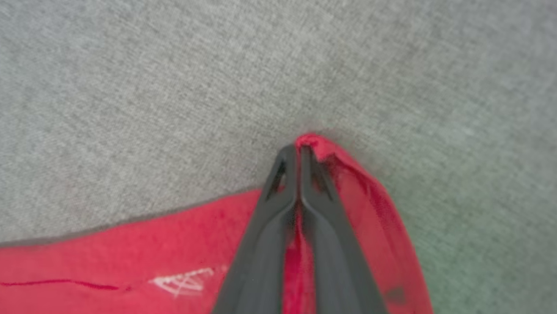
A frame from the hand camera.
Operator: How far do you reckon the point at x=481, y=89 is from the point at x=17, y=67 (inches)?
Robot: 5.9
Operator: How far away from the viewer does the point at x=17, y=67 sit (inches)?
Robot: 3.9
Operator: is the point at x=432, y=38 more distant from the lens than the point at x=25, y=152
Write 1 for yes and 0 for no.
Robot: 0
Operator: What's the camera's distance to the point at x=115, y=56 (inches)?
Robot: 3.7
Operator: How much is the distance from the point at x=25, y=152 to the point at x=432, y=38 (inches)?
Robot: 5.5
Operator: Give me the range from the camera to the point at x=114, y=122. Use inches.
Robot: 3.9
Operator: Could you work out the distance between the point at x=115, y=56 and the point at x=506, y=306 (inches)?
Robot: 6.1
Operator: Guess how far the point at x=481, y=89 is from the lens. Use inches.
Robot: 3.3
